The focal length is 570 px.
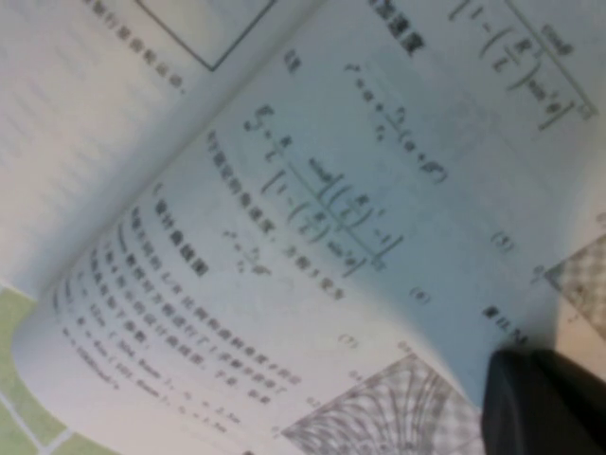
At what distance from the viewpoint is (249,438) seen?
0.435 ft

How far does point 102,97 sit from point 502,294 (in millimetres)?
95

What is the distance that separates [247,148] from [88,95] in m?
0.044

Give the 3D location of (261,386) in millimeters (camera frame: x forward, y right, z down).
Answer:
(126, -9, 32)

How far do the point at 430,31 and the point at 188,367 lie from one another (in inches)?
3.32

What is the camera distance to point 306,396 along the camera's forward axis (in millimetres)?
125

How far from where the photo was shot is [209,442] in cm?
13.5

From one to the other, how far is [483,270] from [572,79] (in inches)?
1.41

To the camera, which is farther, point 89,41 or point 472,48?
point 89,41

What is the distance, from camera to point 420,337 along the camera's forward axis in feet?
0.376

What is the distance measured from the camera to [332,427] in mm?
128

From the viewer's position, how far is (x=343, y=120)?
10.6 cm

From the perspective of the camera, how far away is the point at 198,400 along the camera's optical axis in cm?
13.1

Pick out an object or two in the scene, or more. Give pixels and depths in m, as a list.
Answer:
- grey hatched diagram [378, 416]: 0.125 m

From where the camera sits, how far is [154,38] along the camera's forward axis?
0.407ft

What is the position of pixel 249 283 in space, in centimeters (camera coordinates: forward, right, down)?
(11.8, -1.1, 0.9)

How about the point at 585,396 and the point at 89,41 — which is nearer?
the point at 585,396
